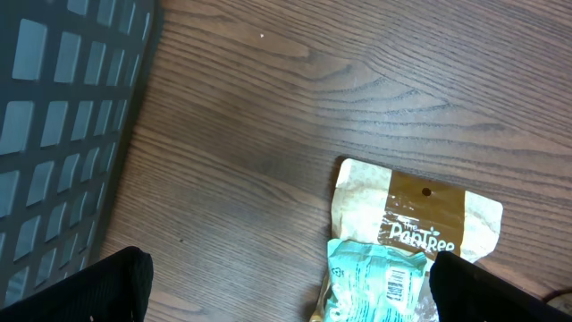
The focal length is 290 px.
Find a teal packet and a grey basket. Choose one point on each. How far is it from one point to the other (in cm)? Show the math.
Teal packet: pixel (376, 274), depth ≈ 23.6 cm
Grey basket: pixel (78, 46), depth ≈ 15.1 cm
Difference across the image ≈ 23.8 cm
Depth difference = 23.6 - 15.1 = 8.5 cm
Distance = √(difference across the image² + depth difference²) = √(23.8² + 8.5²) = 25.3 cm
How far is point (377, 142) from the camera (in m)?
0.27
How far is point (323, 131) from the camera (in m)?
0.27
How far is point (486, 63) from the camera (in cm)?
24.8
